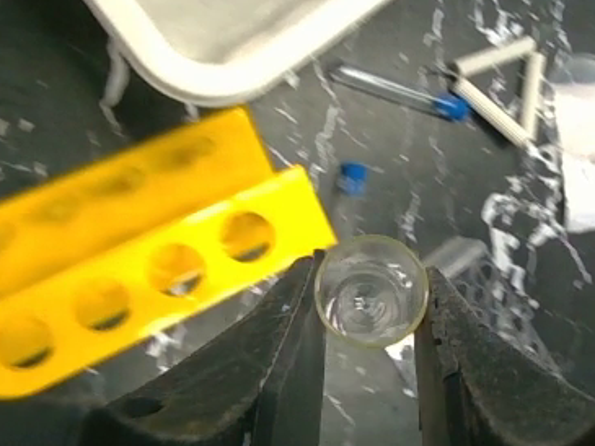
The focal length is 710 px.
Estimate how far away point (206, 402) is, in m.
0.077
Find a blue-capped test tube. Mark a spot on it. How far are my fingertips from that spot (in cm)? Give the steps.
Where the fingertips would meet: at (369, 278), depth: about 14.9 cm
Blue-capped test tube: at (447, 106), depth: about 41.8 cm
Ahead = object depth - fingertip depth = 41.8 - 14.9 = 26.9 cm
Right of the fingertips: about 4.2 cm
Down from the fingertips: about -7.0 cm
Straight-line distance = sqrt(ahead^2 + right^2 + down^2) = sqrt(26.9^2 + 4.2^2 + (-7.0)^2) = 28.1 cm
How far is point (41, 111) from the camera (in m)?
0.354
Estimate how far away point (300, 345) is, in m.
0.105
